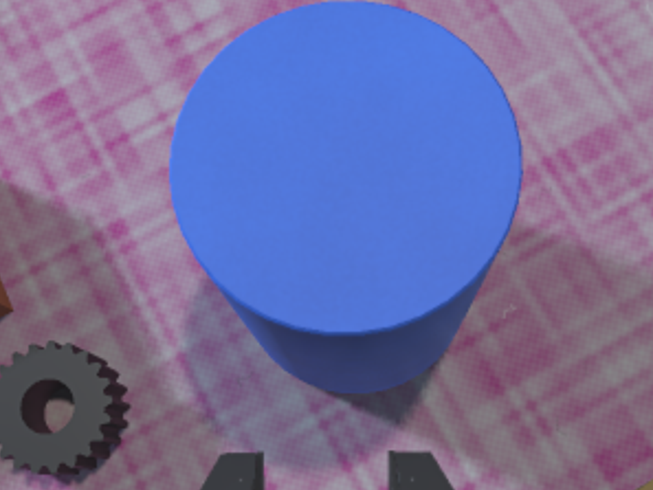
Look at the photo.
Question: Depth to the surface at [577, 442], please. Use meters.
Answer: 0.208 m

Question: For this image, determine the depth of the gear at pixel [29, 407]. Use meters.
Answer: 0.204 m

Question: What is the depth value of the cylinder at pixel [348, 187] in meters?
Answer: 0.139 m

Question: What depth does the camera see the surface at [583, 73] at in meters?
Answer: 0.228 m

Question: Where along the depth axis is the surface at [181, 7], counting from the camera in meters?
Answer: 0.236 m

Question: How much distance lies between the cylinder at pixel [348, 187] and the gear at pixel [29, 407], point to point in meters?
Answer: 0.101 m

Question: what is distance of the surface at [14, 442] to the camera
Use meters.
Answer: 0.197 m

